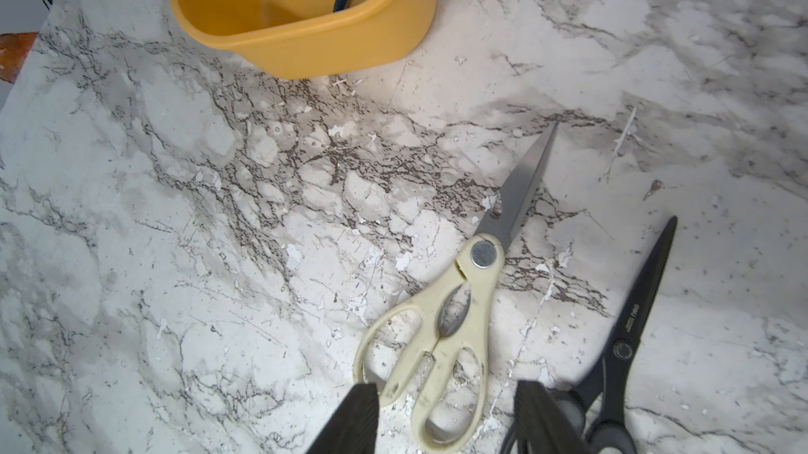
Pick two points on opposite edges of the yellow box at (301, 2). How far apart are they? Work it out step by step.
True span ≈ 15.2 cm
Endpoints: (171, 2), (435, 2)
Span in pixels = 435 - 171 = 264 px
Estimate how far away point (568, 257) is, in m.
0.19
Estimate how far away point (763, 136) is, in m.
0.18
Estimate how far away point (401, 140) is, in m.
0.22
